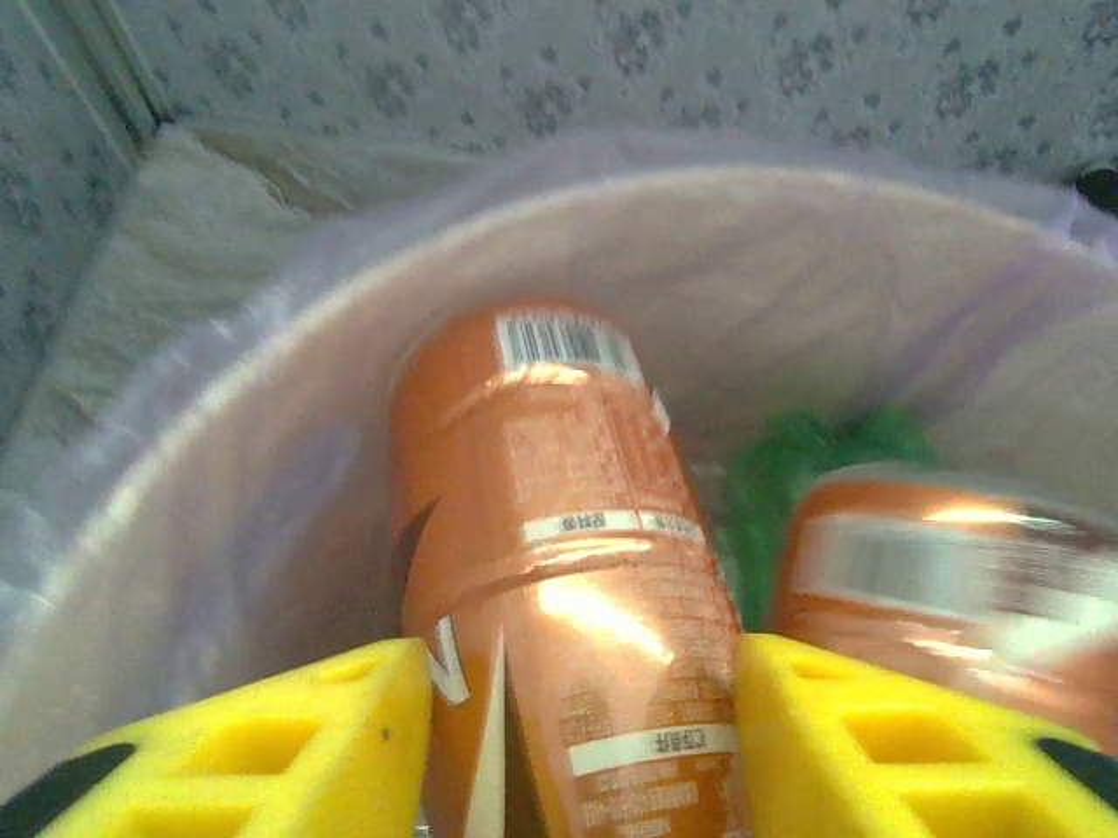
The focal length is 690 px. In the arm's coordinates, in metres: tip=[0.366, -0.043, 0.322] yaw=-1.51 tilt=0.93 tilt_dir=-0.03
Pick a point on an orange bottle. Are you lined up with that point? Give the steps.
Orange bottle: at (540, 522)
Where the gripper would land if lowered vertically: (577, 677)
Gap right in the image ≈ -0.005 m
Gap up in the image ≈ 0.020 m
Image right, in the arm's axes = (cos(yaw), sin(yaw)) = (cos(-1.51), sin(-1.51)) = (0.061, -0.998)
Image up, in the arm's axes = (-sin(yaw), cos(yaw)) = (0.998, 0.061)
Move = gap right × image right + gap up × image up = -0.005 × (0.061, -0.998) + 0.020 × (0.998, 0.061) = (0.020, 0.006) m
Goal = tip + move = (0.366, -0.043) + (0.020, 0.006) = (0.386, -0.037) m
Distance to move = √(0.020² + 0.006²) = 0.021 m
Lined up (within 0.02 m)? 0.021 ≥ 0.02, so no
